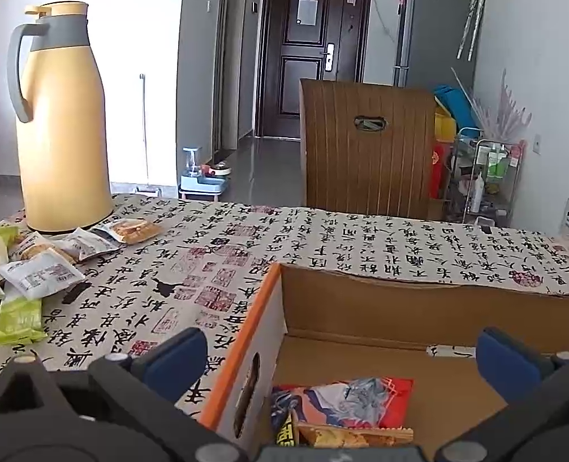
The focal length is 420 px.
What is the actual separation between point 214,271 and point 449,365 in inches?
10.26

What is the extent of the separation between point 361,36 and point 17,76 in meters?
4.401

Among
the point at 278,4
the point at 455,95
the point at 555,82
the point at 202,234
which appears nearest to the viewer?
the point at 202,234

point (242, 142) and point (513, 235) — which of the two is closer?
point (513, 235)

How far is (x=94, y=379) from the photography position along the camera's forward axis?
8.4cm

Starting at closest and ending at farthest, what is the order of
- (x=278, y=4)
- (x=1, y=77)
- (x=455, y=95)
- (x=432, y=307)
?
(x=432, y=307) < (x=455, y=95) < (x=1, y=77) < (x=278, y=4)

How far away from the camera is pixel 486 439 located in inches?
2.30

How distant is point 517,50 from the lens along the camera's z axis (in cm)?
185.8

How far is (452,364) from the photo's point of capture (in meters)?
0.318

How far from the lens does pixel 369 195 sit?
45.32 inches

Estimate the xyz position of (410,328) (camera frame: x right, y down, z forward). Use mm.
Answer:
(103, 81, 333)

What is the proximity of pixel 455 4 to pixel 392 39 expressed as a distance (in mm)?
1740

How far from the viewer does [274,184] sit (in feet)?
10.397

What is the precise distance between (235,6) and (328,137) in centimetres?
312.2

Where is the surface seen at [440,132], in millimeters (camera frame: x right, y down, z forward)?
(954, -619, 2449)

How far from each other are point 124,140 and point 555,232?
101.80 inches

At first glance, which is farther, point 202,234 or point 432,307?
point 202,234

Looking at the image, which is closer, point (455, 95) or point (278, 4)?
point (455, 95)

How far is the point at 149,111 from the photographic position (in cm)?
261.1

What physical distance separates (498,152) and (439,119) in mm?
759

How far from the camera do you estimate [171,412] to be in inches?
2.87

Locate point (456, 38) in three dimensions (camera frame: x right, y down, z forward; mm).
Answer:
(1165, -1359, 2560)

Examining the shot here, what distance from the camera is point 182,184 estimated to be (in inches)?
109.80
